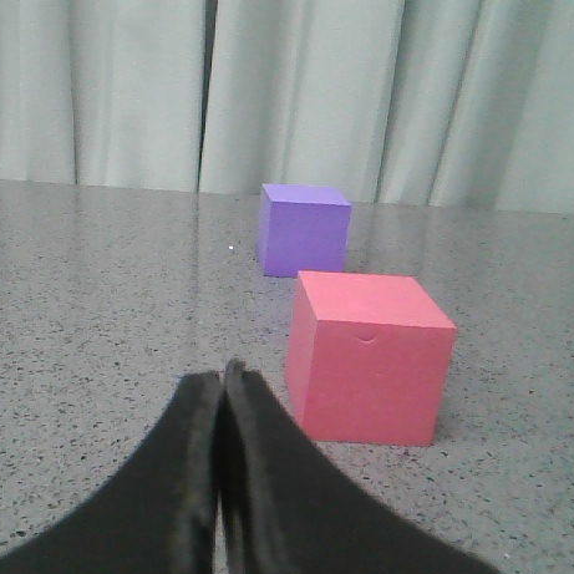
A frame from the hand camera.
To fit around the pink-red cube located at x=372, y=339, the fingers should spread 3.0 inches.
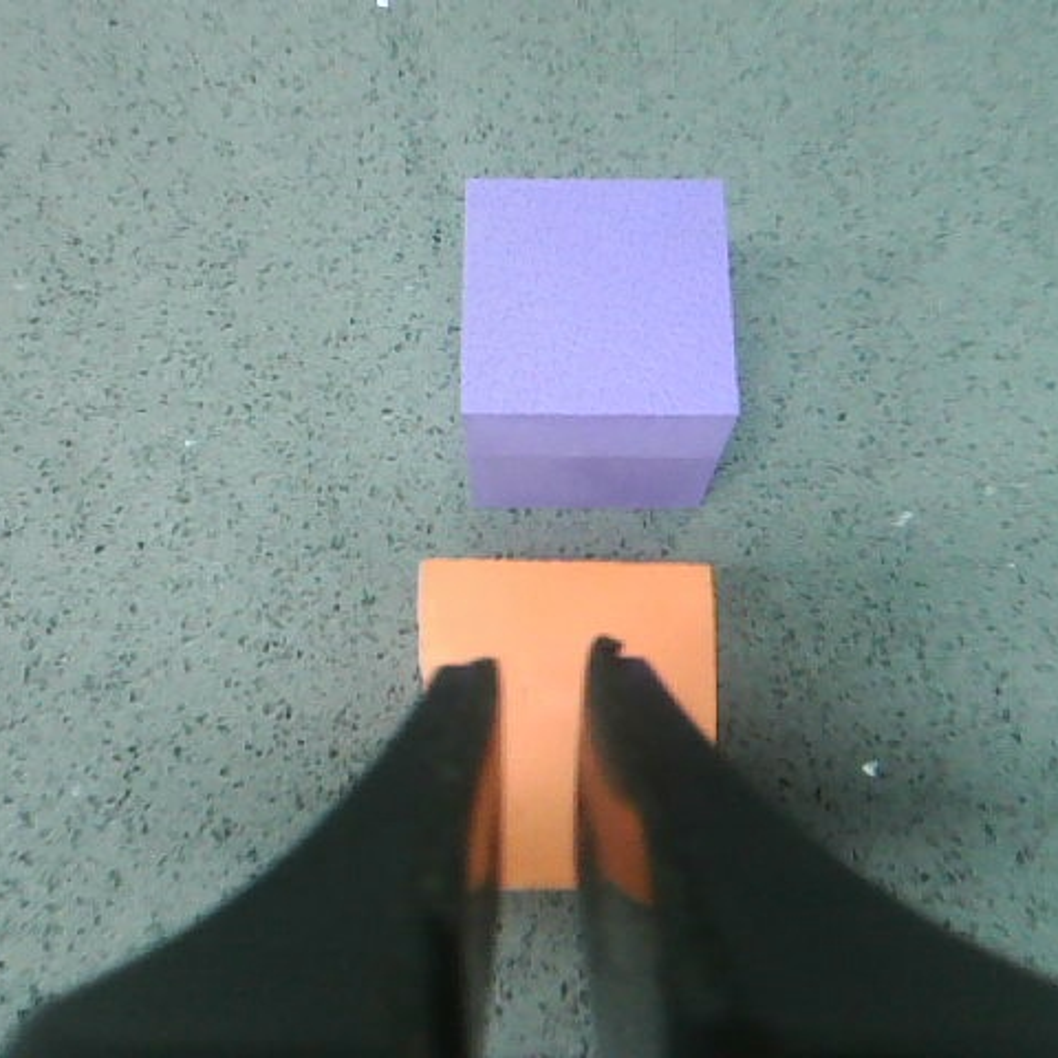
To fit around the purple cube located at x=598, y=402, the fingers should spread 2.3 inches.
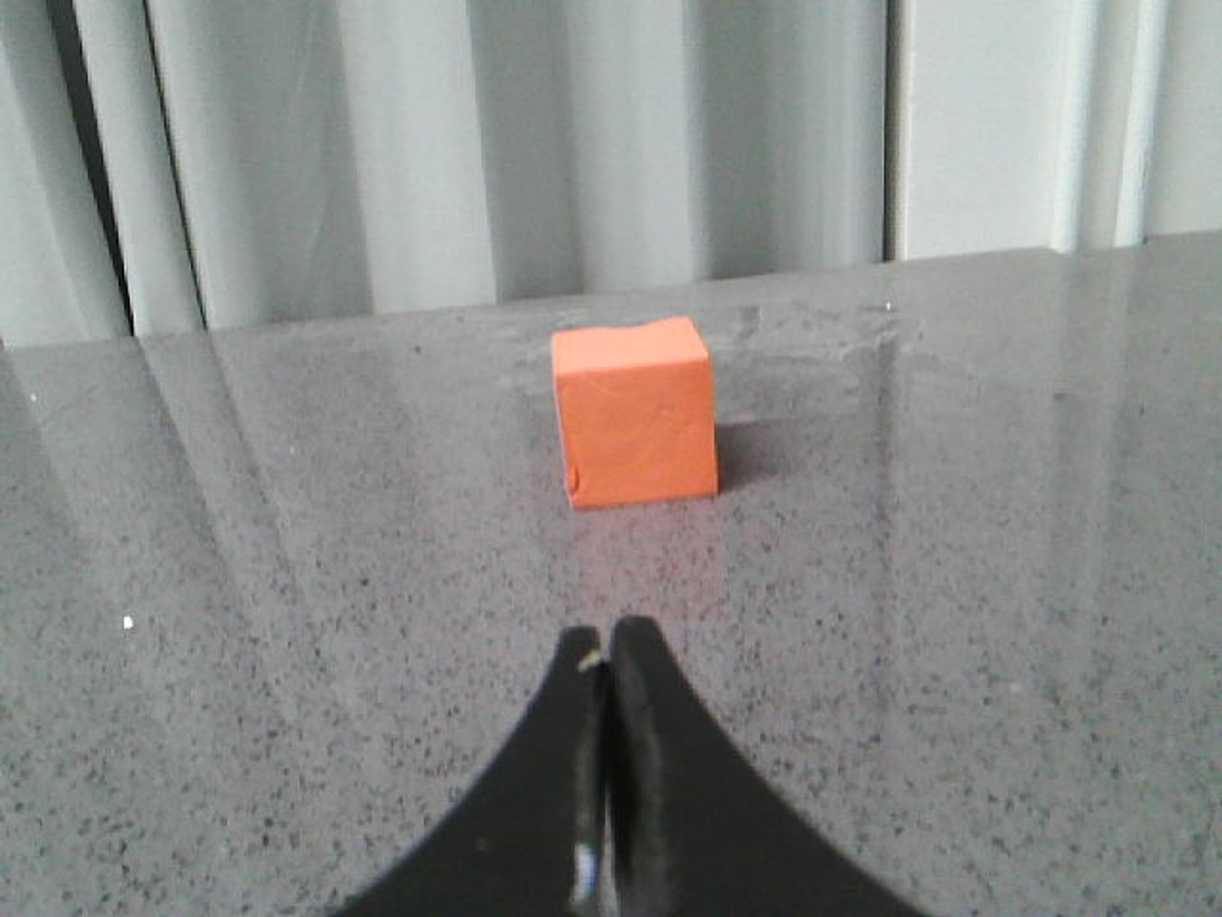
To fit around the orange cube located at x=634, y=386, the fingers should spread 2.3 inches.
